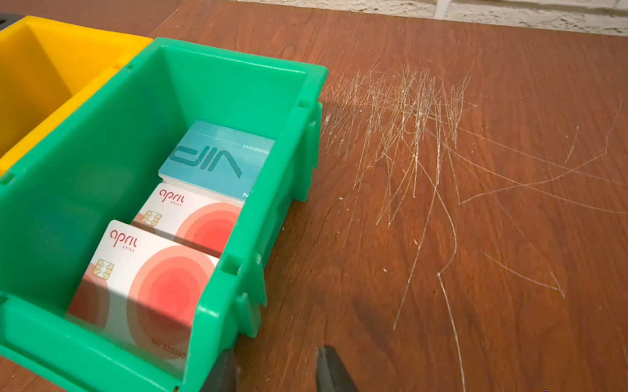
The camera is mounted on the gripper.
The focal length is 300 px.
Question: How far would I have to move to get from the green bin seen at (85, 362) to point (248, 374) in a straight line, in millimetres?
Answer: 75 millimeters

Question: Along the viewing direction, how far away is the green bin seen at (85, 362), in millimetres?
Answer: 117 millimeters

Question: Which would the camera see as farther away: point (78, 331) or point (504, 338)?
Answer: Point (504, 338)

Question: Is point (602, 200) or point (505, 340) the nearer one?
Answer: Point (505, 340)

